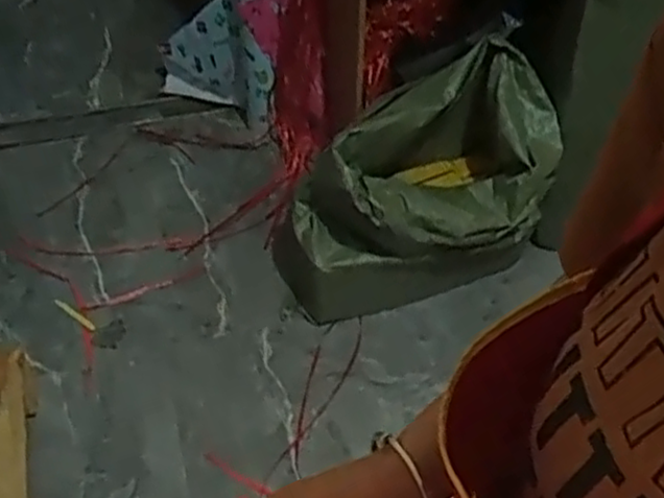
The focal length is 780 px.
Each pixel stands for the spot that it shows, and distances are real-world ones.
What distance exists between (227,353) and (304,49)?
940 mm

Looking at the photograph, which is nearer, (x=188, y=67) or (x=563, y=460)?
(x=563, y=460)

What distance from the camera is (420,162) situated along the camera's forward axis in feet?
6.123

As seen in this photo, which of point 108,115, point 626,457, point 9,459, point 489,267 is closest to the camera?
point 626,457

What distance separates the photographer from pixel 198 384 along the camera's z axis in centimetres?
168.8

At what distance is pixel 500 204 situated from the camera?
1.662 m

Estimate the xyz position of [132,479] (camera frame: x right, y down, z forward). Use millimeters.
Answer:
(-388, 448, 1523)

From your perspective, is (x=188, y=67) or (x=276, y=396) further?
(x=188, y=67)

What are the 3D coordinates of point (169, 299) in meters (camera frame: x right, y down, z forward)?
(-0.391, 0.121, 1.886)

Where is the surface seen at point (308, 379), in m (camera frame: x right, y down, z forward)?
(-0.051, 0.282, 1.691)

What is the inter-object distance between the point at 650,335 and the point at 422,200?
4.619 feet

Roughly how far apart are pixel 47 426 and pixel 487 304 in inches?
39.34

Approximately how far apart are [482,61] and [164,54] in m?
1.042

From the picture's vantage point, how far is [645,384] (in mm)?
227

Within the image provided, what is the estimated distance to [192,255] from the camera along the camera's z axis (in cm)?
196.7

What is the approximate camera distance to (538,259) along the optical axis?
1.882m

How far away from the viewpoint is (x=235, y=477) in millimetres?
1508

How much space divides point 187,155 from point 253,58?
0.343 metres

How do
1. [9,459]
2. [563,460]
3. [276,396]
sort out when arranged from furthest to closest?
[276,396] > [9,459] > [563,460]

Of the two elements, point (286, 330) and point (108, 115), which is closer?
point (286, 330)

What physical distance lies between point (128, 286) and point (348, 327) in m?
0.523

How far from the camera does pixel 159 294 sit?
1867 mm

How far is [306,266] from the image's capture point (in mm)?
1729
